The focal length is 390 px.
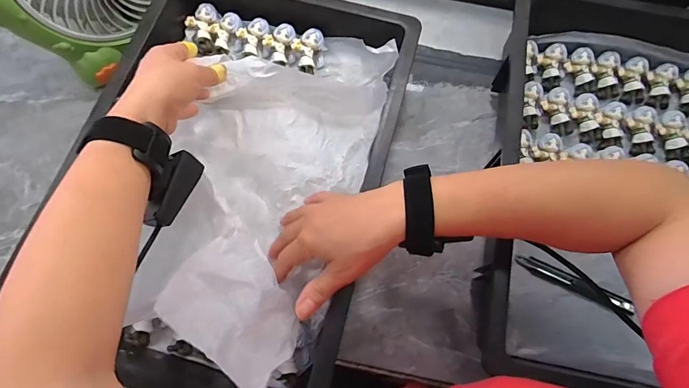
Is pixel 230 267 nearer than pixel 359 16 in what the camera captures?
Yes

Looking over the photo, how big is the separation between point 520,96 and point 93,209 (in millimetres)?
409

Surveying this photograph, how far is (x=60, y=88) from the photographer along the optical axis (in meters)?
0.511

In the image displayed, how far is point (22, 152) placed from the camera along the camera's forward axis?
478 millimetres

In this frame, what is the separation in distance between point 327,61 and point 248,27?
4.17 inches

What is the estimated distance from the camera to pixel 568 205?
10.64 inches

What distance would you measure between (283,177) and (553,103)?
0.349 m

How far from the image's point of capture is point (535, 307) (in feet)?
1.405

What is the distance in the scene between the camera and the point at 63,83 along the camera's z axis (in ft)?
1.679

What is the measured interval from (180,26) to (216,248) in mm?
317

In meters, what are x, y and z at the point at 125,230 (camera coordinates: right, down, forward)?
(-0.155, 0.026, 0.274)

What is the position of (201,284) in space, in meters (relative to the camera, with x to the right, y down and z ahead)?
(-0.120, 0.076, 0.325)

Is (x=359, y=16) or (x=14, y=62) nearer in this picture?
(x=359, y=16)

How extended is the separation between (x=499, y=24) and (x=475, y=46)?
46 millimetres

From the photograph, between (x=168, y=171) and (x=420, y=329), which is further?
(x=420, y=329)

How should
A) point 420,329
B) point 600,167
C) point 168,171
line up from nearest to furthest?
point 600,167, point 168,171, point 420,329

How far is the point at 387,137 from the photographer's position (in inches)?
16.04

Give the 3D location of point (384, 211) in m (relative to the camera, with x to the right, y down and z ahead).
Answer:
(0.031, 0.014, 0.302)

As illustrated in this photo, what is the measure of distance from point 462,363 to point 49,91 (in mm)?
611

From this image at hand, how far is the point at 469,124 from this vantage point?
1.685 ft

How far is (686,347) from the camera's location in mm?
237

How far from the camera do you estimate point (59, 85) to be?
0.512 m

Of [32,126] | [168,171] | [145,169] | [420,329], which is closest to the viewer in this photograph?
[145,169]
